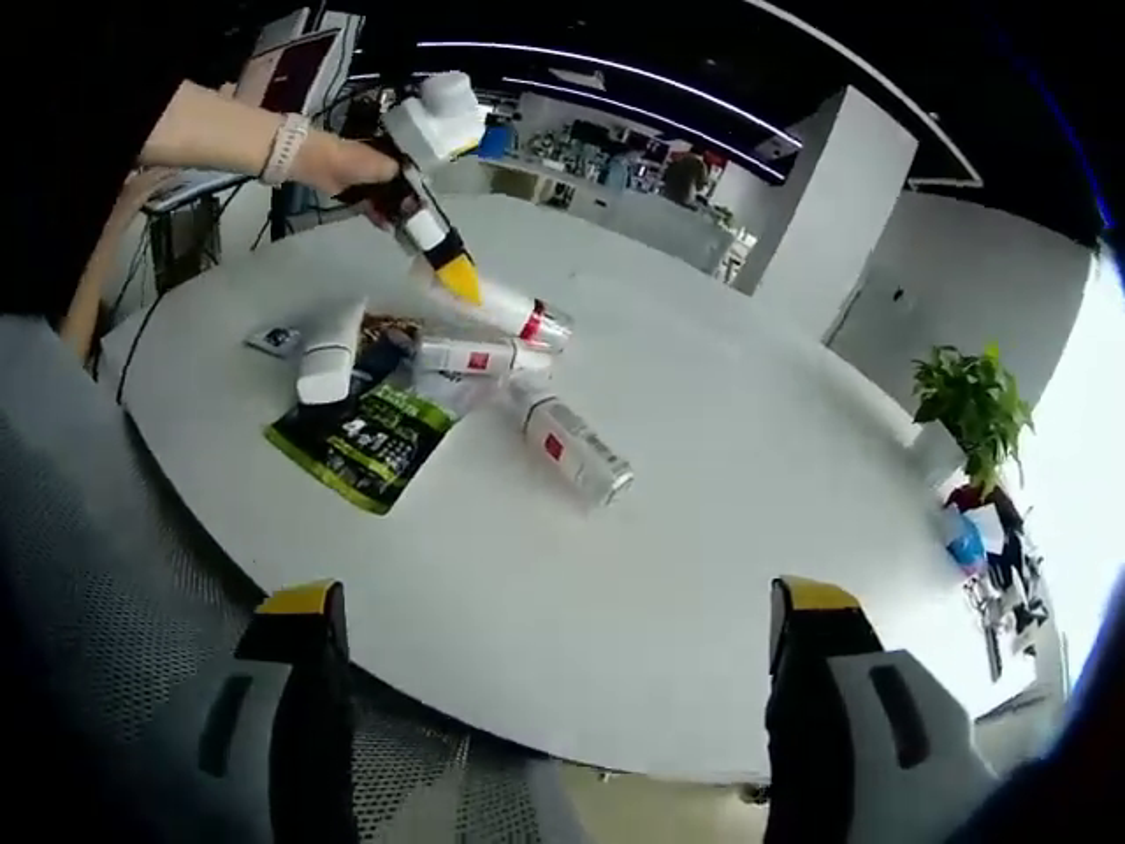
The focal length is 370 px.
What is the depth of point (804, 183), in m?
1.74
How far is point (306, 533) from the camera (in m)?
0.16
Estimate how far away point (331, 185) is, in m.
0.21
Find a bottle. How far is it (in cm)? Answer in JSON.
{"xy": [556, 431], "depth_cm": 24.8}
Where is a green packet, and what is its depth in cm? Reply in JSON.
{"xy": [364, 447], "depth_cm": 21.5}
